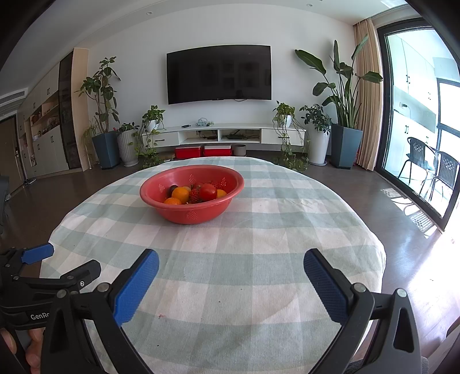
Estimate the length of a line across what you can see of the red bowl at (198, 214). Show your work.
Physical size ≈ 16.4 cm
Edges: (141, 199), (241, 190)
Size in pixels = sqrt((241 - 141)^2 + (199 - 190)^2) = 100 px
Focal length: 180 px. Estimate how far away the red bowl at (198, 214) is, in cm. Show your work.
Depth = focal length * physical size / size in pixels = 180 * 16.4 / 100 = 29.5 cm
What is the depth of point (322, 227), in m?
0.28
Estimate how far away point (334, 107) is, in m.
1.85
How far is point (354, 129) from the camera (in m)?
1.61
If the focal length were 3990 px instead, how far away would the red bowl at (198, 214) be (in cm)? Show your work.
Depth = focal length * physical size / size in pixels = 3990 * 16.4 / 100 = 654.4 cm
